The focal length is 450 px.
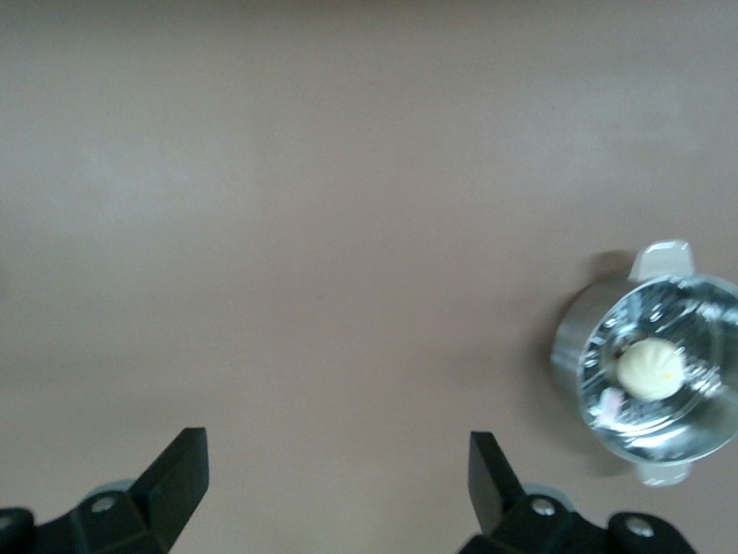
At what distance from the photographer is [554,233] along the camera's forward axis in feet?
1.927

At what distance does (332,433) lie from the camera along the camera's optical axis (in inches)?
24.09

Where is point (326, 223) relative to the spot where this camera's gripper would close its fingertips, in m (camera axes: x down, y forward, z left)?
(-0.130, 0.406, 0.047)

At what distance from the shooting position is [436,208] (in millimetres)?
574

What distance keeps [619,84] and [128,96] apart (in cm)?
61.2

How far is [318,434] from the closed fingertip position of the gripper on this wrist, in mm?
477

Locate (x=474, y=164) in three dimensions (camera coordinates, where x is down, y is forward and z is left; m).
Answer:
(-0.146, 0.569, -0.131)

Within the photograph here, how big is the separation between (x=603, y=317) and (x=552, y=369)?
12.1 cm

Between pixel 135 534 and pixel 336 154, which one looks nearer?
pixel 135 534

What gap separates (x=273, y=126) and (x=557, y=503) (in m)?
0.532

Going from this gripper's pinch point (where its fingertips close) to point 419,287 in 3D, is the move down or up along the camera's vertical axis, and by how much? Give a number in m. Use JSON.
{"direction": "up", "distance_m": 0.048}

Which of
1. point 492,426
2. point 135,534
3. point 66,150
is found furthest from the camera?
point 492,426

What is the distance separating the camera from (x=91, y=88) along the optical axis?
1.747ft

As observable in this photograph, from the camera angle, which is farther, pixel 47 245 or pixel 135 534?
pixel 47 245

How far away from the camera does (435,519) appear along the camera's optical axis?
63.9cm

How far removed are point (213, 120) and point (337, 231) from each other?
20.2cm

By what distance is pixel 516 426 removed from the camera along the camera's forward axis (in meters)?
0.624

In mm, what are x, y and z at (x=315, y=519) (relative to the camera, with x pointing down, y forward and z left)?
(343, 630, 81)

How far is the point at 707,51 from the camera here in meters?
0.563

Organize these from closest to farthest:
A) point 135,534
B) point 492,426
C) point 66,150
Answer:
point 135,534
point 66,150
point 492,426

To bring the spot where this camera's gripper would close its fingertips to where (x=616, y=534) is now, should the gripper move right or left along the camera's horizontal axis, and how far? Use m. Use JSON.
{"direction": "right", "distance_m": 0.063}

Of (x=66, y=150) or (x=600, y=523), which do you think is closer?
(x=66, y=150)

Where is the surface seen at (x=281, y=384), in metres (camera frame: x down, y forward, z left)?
(0.142, 0.598, 0.121)

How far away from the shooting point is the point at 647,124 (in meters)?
0.573

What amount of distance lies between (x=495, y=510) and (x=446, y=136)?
1.671ft

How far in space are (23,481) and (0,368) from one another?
0.160 m

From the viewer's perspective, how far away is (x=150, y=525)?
0.369 ft
